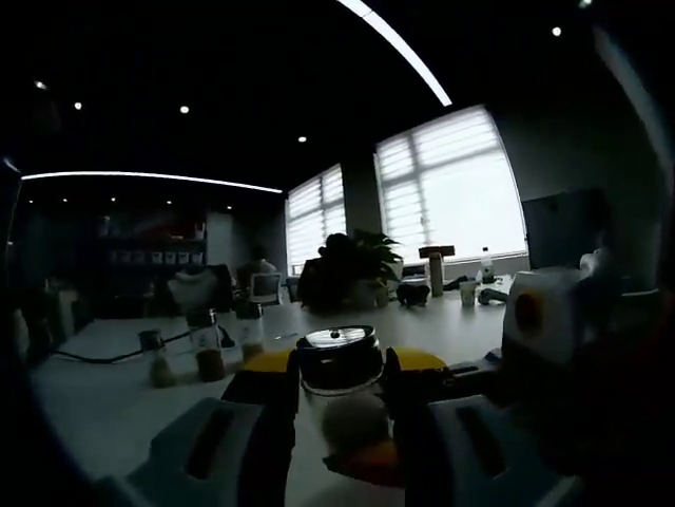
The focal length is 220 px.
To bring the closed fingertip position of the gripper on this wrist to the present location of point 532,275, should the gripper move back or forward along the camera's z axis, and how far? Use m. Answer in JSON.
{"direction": "back", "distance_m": 0.028}

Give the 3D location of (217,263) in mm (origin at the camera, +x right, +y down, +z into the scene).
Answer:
(-2895, 256, 4451)

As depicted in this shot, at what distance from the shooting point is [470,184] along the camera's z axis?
2.058 metres

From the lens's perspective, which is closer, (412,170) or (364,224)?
(412,170)

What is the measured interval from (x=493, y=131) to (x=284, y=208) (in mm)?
4122

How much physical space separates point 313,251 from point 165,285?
304.7 cm

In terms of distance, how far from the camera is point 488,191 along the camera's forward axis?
6.282 feet

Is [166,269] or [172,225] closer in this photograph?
[166,269]

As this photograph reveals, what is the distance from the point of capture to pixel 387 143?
110.62 inches

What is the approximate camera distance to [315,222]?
3.888 meters

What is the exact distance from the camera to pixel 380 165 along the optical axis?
290.7 centimetres

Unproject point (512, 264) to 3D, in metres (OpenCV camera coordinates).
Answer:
(1.633, 0.120, 1.718)

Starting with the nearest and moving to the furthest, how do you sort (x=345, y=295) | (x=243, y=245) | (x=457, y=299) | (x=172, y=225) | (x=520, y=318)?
(x=520, y=318) < (x=457, y=299) < (x=345, y=295) < (x=172, y=225) < (x=243, y=245)

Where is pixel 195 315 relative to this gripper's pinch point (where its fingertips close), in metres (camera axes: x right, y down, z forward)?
(-0.235, 0.050, 0.159)

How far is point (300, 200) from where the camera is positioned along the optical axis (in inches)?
167.10

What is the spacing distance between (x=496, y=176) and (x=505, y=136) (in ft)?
1.606

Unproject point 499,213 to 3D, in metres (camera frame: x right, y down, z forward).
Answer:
(1.577, -0.392, 1.844)

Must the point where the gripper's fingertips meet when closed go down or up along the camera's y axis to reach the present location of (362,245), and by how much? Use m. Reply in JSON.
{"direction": "up", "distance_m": 0.082}

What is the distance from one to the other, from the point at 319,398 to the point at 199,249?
5223 mm

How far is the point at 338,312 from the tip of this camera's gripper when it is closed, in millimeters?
842

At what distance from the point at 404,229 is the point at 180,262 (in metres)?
4.441

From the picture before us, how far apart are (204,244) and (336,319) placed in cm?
475.1

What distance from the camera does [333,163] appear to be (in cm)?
348.7

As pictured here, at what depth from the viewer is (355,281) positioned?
3.173ft

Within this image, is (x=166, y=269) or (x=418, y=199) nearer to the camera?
(x=166, y=269)

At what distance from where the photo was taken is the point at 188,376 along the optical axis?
27.0 centimetres

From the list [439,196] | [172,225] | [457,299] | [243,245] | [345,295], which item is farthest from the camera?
[243,245]
